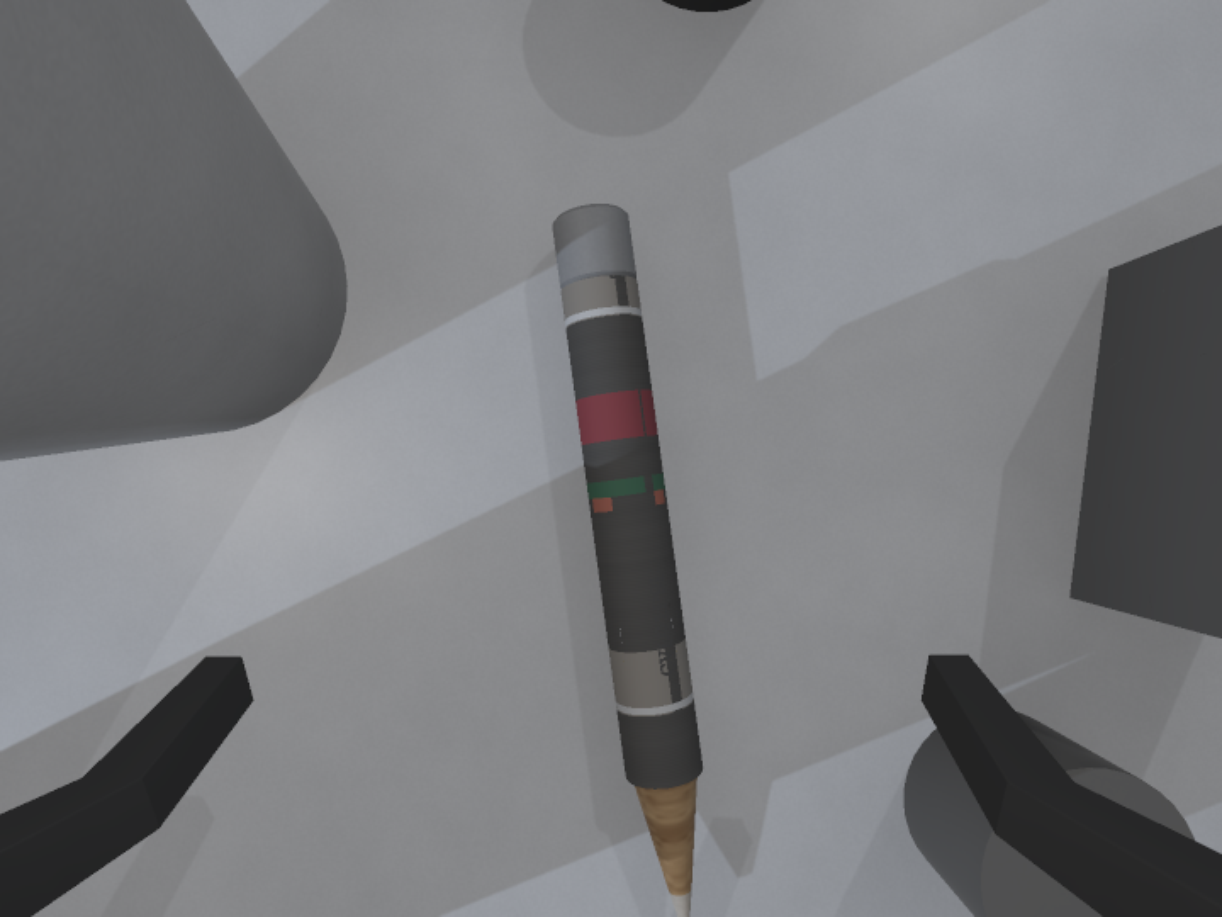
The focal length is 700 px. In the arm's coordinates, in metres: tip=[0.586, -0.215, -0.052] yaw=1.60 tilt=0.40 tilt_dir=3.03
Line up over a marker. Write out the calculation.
Marker: at (632, 530)
Spot straight below the gripper: (584, 624)
Gap right in the image ≈ 0.011 m
Gap up in the image ≈ 0.022 m
Image right, in the arm's axes = (cos(yaw), sin(yaw)) = (cos(1.60), sin(1.60)) = (-0.029, 1.000)
Image up, in the arm's axes = (-sin(yaw), cos(yaw)) = (-1.000, -0.029)
Move = gap right × image right + gap up × image up = 0.011 × (-0.029, 1.000) + 0.022 × (-1.000, -0.029) = (-0.022, 0.010) m
Target = tip + move = (0.586, -0.215) + (-0.022, 0.010) = (0.564, -0.205) m
Length of the move = √((-0.022)² + 0.010²) = 0.024 m
Lined up to begin with (within 0.02 m)? 0.024 ≥ 0.02, so no
